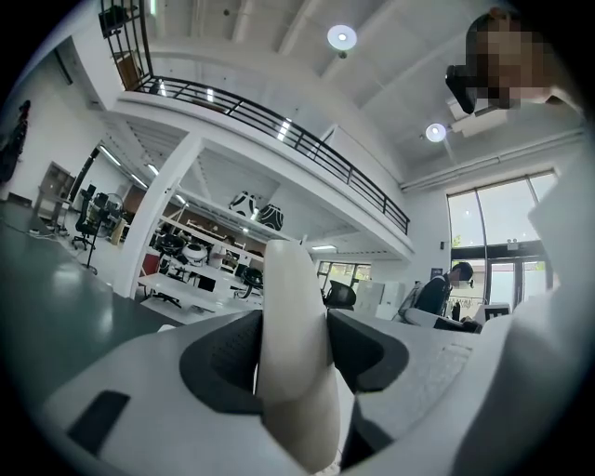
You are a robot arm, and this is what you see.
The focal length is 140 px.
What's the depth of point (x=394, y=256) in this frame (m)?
3.58 metres
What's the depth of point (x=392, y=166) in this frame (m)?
3.49 metres
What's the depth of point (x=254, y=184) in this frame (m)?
2.86 metres
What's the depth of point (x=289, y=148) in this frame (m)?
1.87 metres
